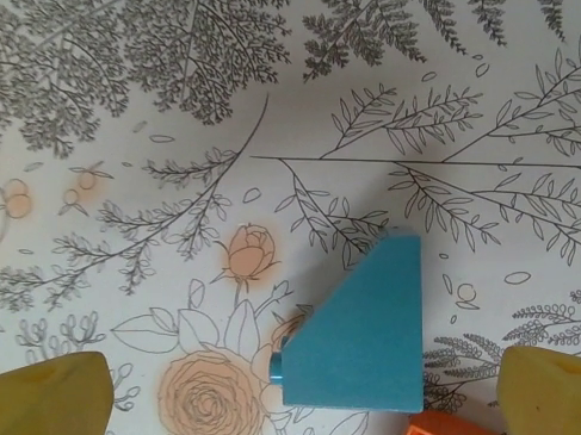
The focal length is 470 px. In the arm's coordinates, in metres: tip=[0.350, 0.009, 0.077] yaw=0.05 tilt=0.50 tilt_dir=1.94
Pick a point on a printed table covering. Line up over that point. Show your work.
Printed table covering: pixel (273, 28)
Where the gripper would land: (325, 326)
Offset right in the picture ≈ -0.019 m
Offset up in the picture ≈ 0.096 m
Picture right, in the arm's axes = (cos(yaw), sin(yaw)) = (cos(0.05), sin(0.05)) = (0.999, 0.050)
Picture up, in the arm's axes = (-sin(yaw), cos(yaw)) = (-0.050, 0.999)
Move = offset right × picture right + offset up × picture up = -0.019 × (0.999, 0.050) + 0.096 × (-0.050, 0.999) = (-0.024, 0.095) m
New position = tip + move = (0.350, 0.009) + (-0.024, 0.095) = (0.326, 0.104) m
Length of the move = √((-0.024)² + 0.095²) = 0.098 m
Lined up already (within 0.02 m)? 0.098 ≥ 0.02, so no
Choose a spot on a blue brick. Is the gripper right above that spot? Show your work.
Blue brick: pixel (362, 339)
Where the gripper would land: (325, 326)
Offset right in the picture ≈ 0.010 m
Offset up in the picture ≈ -0.002 m
Picture right, in the arm's axes = (cos(yaw), sin(yaw)) = (cos(0.05), sin(0.05)) = (0.999, 0.050)
Picture up, in the arm's axes = (-sin(yaw), cos(yaw)) = (-0.050, 0.999)
Move = offset right × picture right + offset up × picture up = 0.010 × (0.999, 0.050) + (-0.002) × (-0.050, 0.999) = (0.010, -0.001) m
New position = tip + move = (0.350, 0.009) + (0.010, -0.001) = (0.360, 0.008) m
Length of the move = √(0.010² + (-0.001)²) = 0.010 m
Lined up (within 0.02 m)? 0.010 < 0.02, so yes
